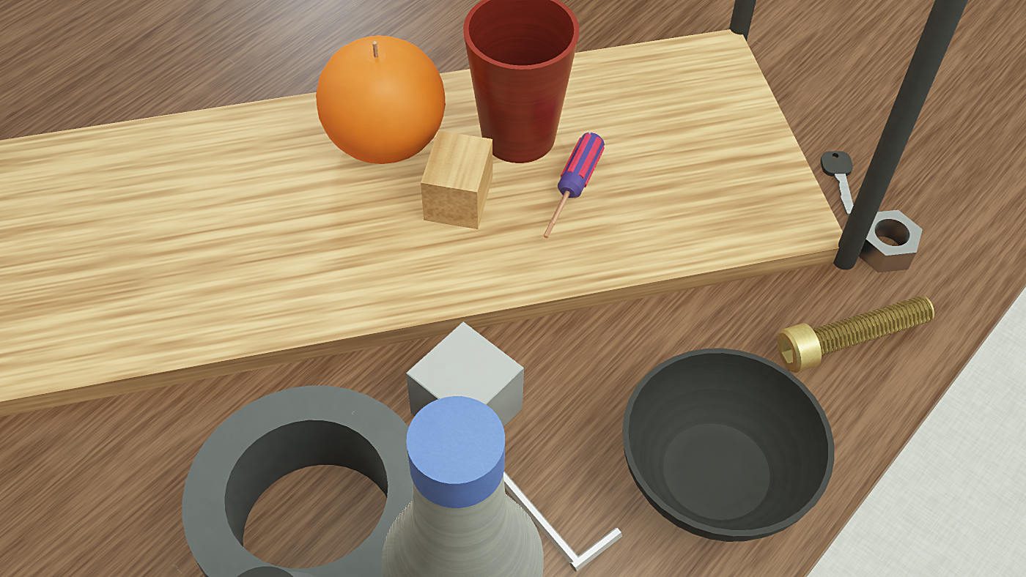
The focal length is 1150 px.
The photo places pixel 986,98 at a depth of 76.0 cm.
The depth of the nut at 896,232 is 68.3 cm.
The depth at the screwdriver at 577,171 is 67.8 cm.
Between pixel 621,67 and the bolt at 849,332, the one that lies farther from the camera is pixel 621,67.
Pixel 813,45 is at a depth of 78.8 cm.
